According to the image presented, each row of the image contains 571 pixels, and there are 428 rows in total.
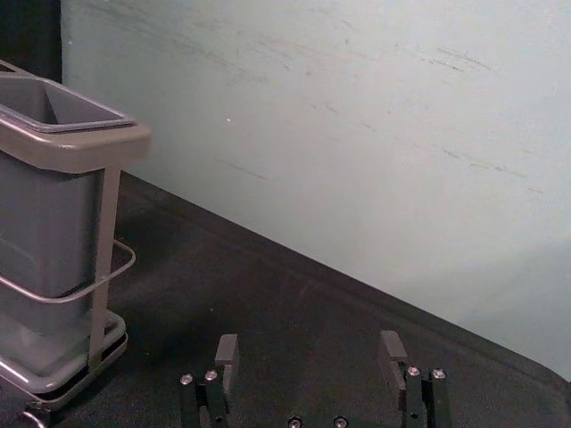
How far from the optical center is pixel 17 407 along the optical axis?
0.195m

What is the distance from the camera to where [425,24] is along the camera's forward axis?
56.5cm

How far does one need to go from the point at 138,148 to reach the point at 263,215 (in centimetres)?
60.8

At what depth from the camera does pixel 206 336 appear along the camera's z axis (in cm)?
28.7

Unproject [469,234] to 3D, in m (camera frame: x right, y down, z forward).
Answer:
(0.350, 0.038, 0.661)

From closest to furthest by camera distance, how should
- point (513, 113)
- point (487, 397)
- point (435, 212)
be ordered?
point (487, 397)
point (513, 113)
point (435, 212)

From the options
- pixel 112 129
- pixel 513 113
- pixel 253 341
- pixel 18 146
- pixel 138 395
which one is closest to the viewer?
pixel 18 146

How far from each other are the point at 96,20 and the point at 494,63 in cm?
77.4

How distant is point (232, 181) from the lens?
0.771 meters

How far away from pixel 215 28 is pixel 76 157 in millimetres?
627

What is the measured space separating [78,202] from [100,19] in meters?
0.756

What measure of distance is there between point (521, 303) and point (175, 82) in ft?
2.713

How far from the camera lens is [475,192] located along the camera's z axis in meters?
0.631

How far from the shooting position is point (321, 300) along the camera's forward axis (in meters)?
0.367

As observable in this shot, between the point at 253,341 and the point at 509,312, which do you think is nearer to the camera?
the point at 253,341

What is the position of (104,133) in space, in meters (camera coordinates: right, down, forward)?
(-0.080, -0.036, 0.156)

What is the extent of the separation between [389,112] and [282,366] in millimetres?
497

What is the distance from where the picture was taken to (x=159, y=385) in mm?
239

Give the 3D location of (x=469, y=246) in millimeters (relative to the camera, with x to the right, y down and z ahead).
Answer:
(354, 61, 669)

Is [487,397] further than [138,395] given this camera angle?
Yes

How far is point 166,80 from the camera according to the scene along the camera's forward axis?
736mm

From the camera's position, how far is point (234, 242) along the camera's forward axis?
0.405 metres

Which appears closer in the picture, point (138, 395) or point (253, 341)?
point (138, 395)
